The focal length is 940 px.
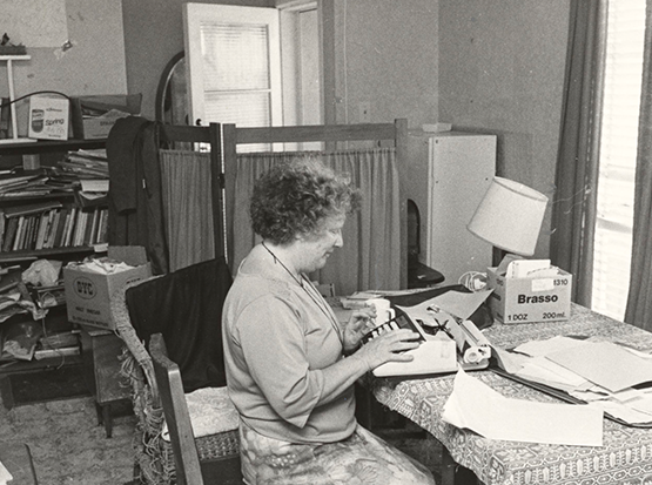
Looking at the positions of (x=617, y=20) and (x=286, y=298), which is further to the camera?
(x=617, y=20)

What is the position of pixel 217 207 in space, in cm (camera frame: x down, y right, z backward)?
(-14, -43, -378)

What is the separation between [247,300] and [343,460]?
49 cm

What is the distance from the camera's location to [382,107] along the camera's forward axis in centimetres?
517

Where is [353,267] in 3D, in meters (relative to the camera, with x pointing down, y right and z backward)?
(0.10, 0.11, -3.86)

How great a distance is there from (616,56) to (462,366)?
1.81m

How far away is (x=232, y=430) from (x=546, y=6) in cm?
244

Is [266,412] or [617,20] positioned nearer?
[266,412]

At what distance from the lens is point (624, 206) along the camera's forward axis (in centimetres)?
377

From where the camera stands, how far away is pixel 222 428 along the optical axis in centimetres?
282

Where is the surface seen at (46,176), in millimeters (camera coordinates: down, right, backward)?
(-341, -1461, -4942)

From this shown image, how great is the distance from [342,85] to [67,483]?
2.62m

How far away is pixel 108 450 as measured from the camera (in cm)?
381

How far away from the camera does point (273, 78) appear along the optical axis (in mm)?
5644

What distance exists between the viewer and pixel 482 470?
2.03m

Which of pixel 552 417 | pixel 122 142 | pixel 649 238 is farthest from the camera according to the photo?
pixel 122 142

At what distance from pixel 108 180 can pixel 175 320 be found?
1.61 meters

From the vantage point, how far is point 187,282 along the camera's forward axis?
3.31m

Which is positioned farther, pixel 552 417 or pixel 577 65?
pixel 577 65

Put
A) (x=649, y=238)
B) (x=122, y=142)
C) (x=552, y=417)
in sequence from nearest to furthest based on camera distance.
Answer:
(x=552, y=417)
(x=649, y=238)
(x=122, y=142)

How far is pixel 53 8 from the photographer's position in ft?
16.5

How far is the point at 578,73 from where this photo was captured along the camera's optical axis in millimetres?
3859

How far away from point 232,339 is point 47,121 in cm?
289
